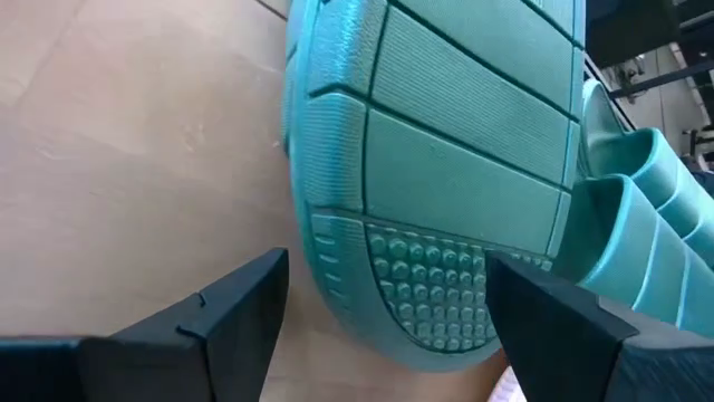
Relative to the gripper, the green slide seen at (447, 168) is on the right.
